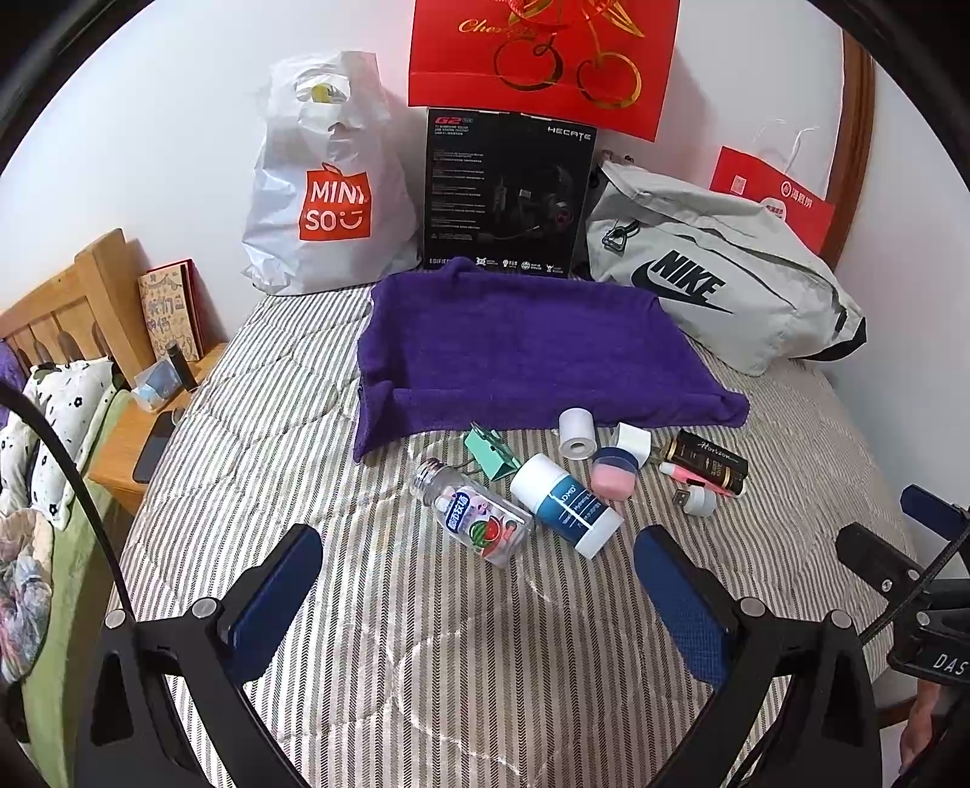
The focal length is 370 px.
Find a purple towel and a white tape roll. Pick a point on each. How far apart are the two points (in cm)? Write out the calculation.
Purple towel: pixel (459, 346), depth ≈ 37.1 cm
White tape roll: pixel (577, 433), depth ≈ 27.5 cm
Offset in the image plane ≈ 12.7 cm
Depth offset = 37.1 - 27.5 = 9.6 cm
Distance = √(offset in the image plane² + depth offset²) = √(12.7² + 9.6²) = 15.9 cm
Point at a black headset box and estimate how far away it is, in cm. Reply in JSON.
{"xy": [507, 179], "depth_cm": 39.8}
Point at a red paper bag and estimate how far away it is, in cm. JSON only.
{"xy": [739, 173], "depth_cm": 36.3}
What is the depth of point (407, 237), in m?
0.449
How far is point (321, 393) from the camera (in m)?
0.323
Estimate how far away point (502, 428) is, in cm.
30.3
